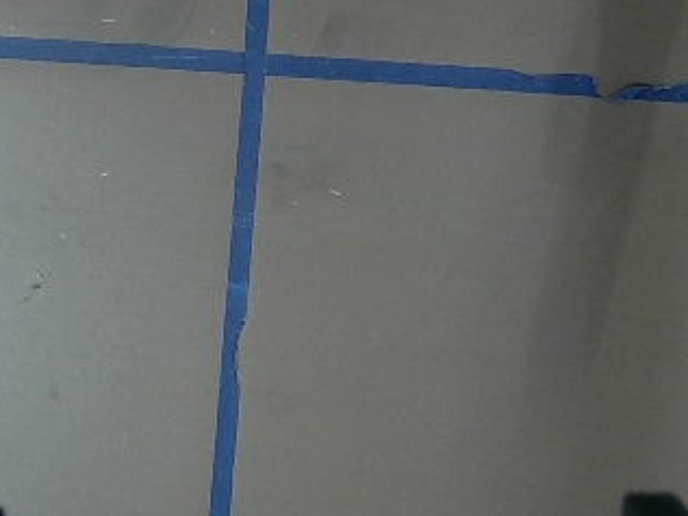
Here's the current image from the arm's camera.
Judge whether pixel (x=619, y=209) lies more than 10 inches away from the camera.
A. No
B. Yes
-> B
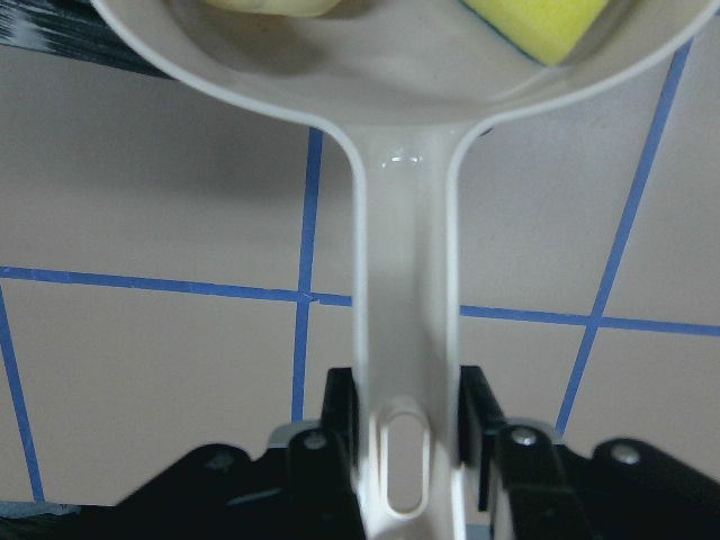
Judge whether pixel (x=273, y=278) lies more than 8.3 inches away from the camera.
A. Yes
B. No
-> A
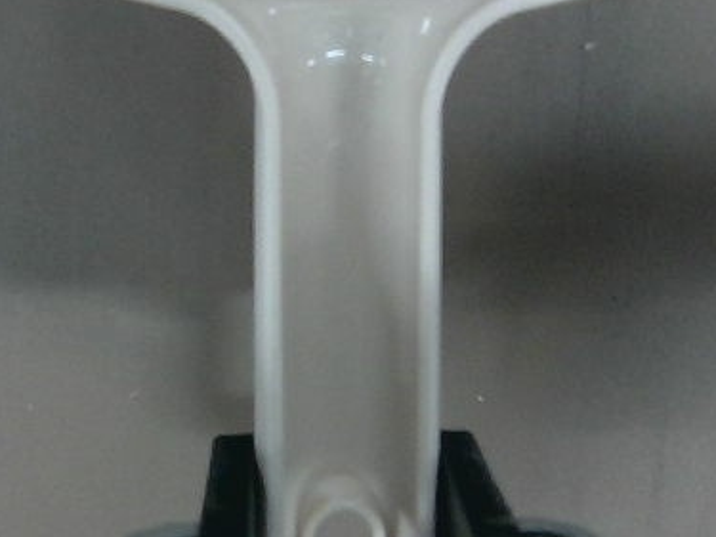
Judge whether pixel (x=537, y=52) lies more than 10 inches away from the camera.
A. Yes
B. No
-> B
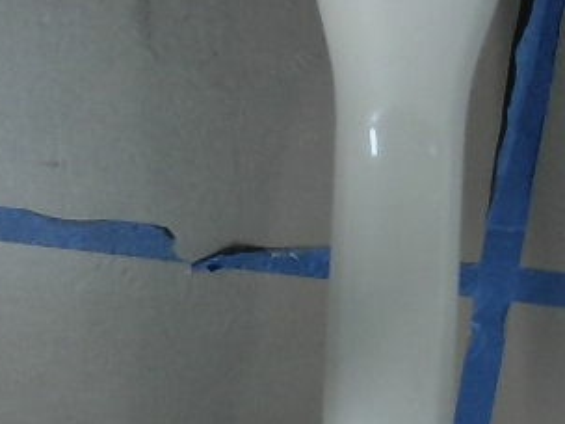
Judge whether pixel (x=305, y=183) lies more than 20 inches away from the camera.
A. Yes
B. No
-> B
